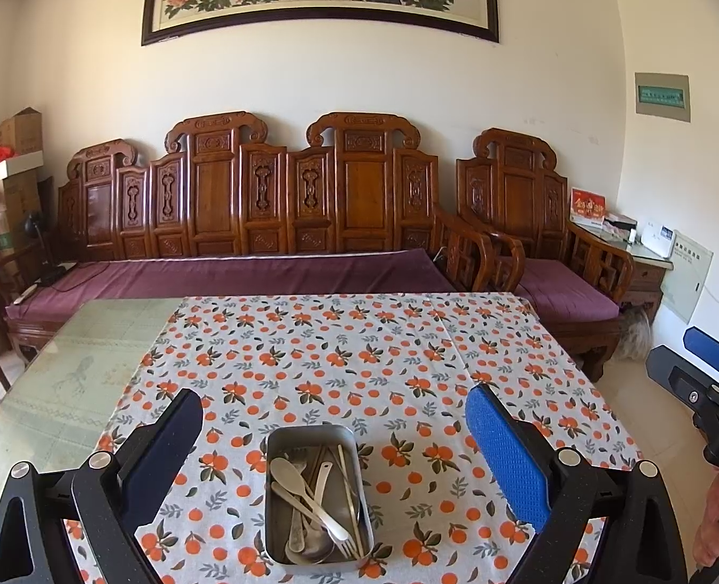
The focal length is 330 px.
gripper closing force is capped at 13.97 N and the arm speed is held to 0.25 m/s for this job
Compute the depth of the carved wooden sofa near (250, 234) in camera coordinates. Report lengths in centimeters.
146.3cm
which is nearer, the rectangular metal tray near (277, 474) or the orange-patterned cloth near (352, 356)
the rectangular metal tray
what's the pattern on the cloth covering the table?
orange fruit and leaves on white
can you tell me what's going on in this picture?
a gripper is held over a cloth-covered table with a metal container of utensils on it, in a living room with carved wooden seating along the wall.
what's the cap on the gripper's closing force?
the closing force is capped at 13.97 N.
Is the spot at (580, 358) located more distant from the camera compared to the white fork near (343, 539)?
yep
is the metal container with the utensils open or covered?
it's open, with no lid on it.
